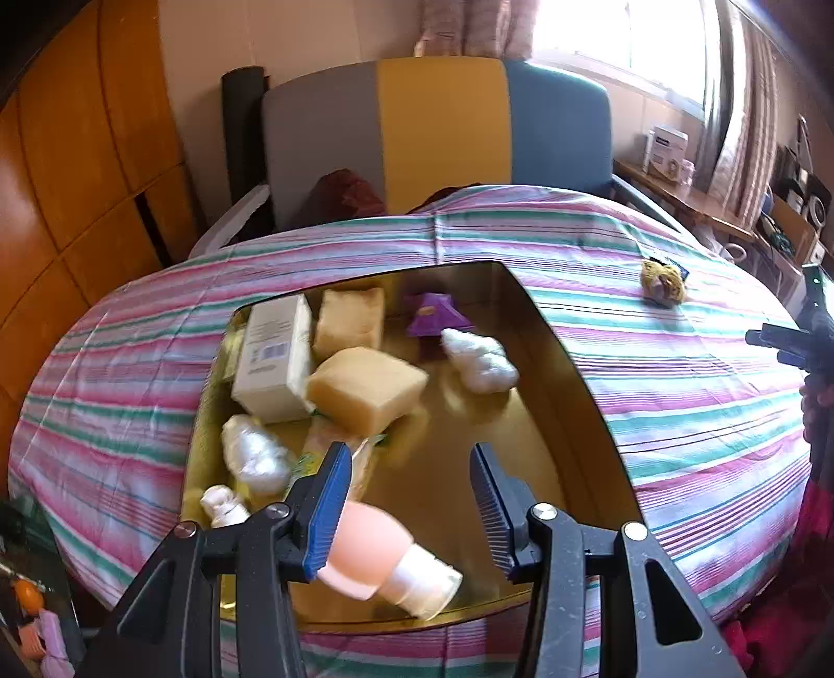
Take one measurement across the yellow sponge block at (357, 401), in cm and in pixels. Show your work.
Real span ≈ 6.2 cm
Edge pixels: (344, 428), (381, 352)
Span in the image = √((381 - 344)² + (428 - 352)²) = 85 px
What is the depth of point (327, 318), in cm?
27.1
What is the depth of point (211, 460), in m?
0.20
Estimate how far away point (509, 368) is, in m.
0.23
